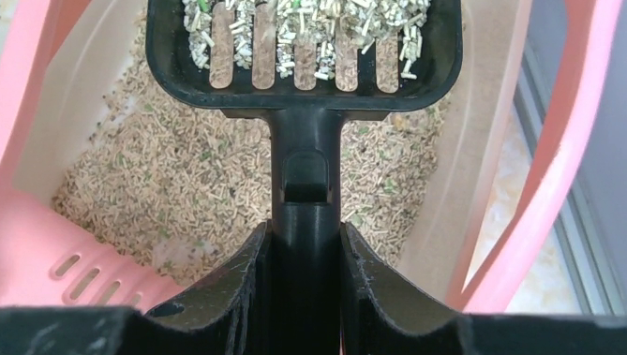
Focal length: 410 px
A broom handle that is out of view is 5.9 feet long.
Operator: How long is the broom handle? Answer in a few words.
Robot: 5.9 feet
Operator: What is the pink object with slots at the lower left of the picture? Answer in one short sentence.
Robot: It is a pink plastic piece with a row of slots in it.
Operator: Compare the spot at pixel (383, 158) with the litter box near (582, 91): which one is closer to the camera?
Robot: litter box near (582, 91)
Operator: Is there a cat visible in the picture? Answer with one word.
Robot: No
Operator: Find the distance between the black scoop near (305, 103) and the camera. Report lengths in mm.
Robot: 127
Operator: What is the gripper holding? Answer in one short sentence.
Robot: It is holding a black slotted scoop by its handle.
